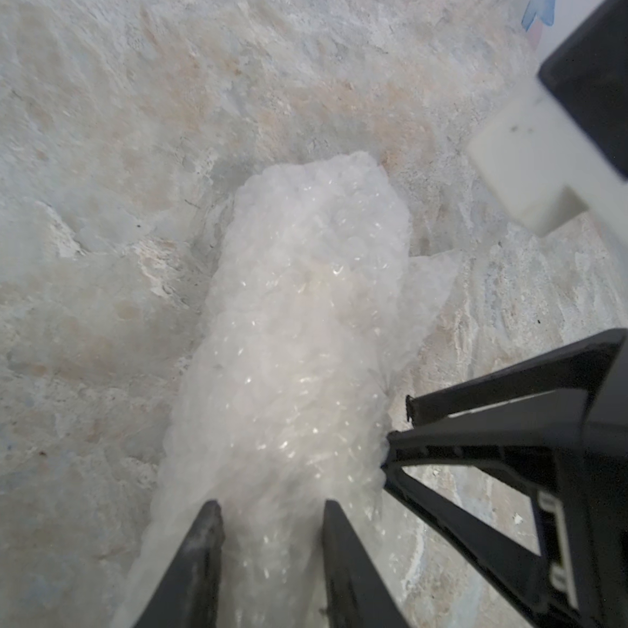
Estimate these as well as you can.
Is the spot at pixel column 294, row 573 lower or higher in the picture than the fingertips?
Lower
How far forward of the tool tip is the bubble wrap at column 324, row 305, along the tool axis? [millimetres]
Approximately 50 millimetres
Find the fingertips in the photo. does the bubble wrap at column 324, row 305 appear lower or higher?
Higher
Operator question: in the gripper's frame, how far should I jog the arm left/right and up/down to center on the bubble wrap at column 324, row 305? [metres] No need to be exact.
Right 0.02 metres, then up 0.03 metres
